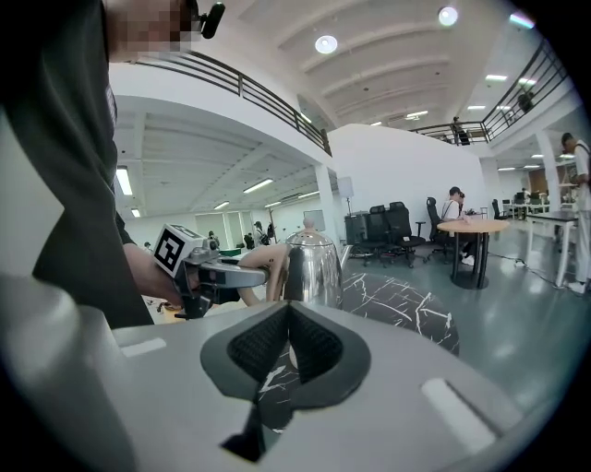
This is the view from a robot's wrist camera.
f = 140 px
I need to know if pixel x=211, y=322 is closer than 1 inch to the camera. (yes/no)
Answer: No.
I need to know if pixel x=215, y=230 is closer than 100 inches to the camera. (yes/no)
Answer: No.
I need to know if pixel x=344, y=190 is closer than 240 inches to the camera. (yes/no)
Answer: Yes.
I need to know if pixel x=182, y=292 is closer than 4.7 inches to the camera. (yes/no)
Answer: No.
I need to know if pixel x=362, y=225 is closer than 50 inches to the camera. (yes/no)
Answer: No.
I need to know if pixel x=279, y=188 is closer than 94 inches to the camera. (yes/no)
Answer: No.
